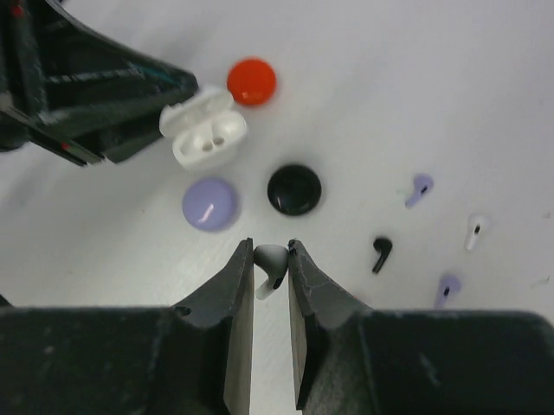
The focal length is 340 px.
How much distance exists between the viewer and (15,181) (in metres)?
0.346

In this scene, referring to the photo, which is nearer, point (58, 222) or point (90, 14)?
point (58, 222)

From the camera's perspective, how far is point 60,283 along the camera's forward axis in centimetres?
32.0

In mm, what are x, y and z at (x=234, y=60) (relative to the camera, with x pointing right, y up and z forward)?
(-44, 154, 350)

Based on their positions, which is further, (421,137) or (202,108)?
(421,137)

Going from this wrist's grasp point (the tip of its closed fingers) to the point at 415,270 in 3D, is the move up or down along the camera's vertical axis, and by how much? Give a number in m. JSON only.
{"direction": "down", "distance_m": 0.037}

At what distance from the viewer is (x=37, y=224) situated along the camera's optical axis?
1.097 feet

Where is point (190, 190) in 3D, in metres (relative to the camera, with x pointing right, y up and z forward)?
(-0.078, 0.016, 0.308)

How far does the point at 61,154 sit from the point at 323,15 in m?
0.287

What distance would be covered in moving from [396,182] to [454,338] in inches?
11.53

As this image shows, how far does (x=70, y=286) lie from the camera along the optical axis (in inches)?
12.55

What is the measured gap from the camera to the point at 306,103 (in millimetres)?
333

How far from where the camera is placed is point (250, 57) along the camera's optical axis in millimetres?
349

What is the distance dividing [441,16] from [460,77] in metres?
0.070

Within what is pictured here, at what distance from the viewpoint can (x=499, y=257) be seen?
288 mm

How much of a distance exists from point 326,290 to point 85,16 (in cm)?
43.9

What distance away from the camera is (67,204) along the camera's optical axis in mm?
335

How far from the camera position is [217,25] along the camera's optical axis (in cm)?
36.0

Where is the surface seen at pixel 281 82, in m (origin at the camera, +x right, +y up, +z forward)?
(0.005, 0.127, 0.340)

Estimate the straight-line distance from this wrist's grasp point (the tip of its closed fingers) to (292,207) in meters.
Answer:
0.146

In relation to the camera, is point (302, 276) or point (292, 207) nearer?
point (302, 276)

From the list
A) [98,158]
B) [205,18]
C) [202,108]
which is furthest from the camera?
[205,18]

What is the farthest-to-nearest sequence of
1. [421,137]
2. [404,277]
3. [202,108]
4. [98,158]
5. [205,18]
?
[205,18]
[421,137]
[404,277]
[98,158]
[202,108]

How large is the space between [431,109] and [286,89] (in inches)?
5.54

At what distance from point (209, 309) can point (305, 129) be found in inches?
10.76

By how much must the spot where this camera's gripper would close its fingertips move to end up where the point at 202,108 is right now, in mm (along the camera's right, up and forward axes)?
(-41, 74, 44)

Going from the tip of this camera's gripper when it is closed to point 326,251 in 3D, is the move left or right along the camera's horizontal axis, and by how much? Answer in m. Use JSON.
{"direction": "right", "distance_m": 0.046}
